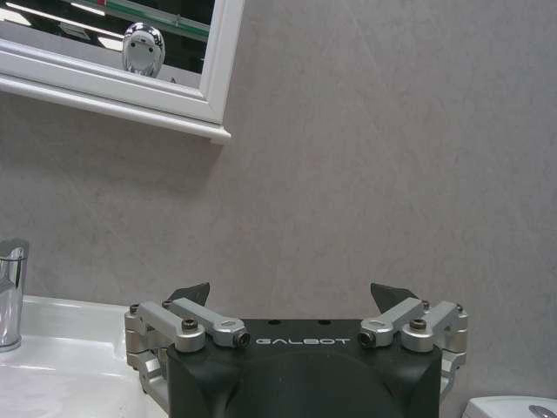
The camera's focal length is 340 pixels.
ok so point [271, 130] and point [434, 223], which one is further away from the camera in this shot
point [434, 223]
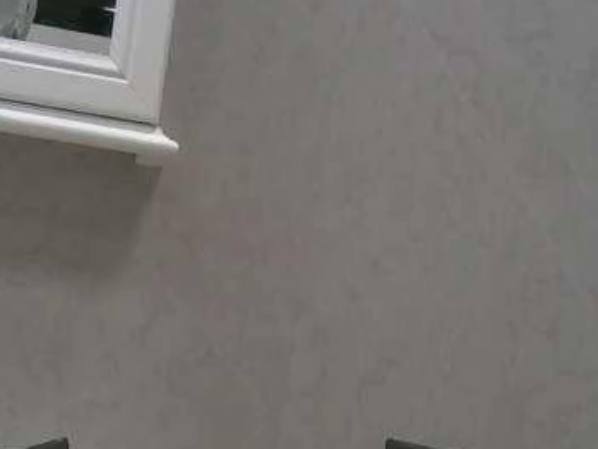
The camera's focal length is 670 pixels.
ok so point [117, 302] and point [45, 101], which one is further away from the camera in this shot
point [117, 302]
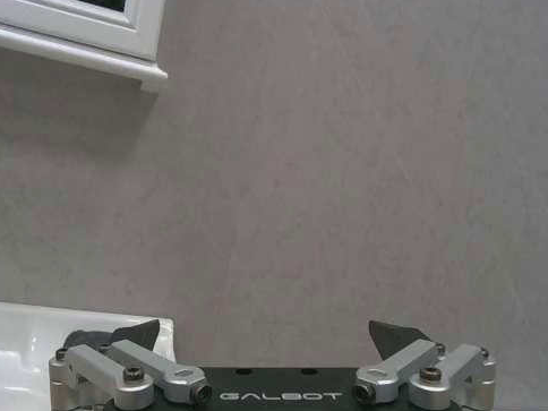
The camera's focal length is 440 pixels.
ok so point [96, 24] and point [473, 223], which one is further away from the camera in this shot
point [473, 223]
